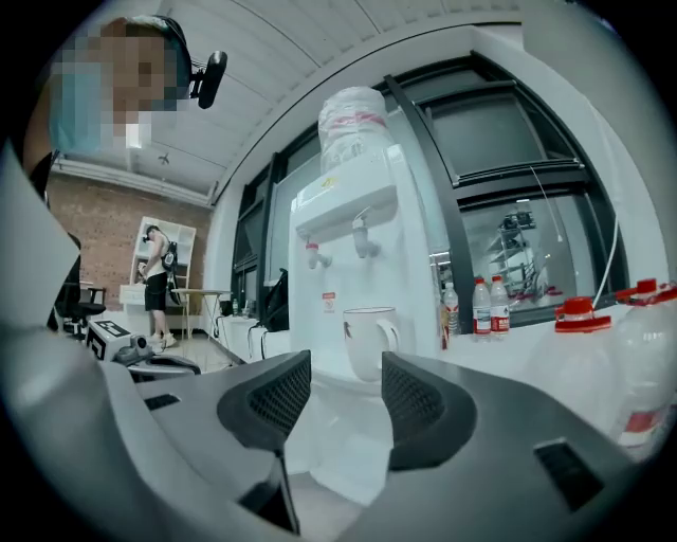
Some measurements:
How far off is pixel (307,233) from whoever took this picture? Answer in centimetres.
37.6 cm.
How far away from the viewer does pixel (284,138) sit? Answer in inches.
68.1 in.
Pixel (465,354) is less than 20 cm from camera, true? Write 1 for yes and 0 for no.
0
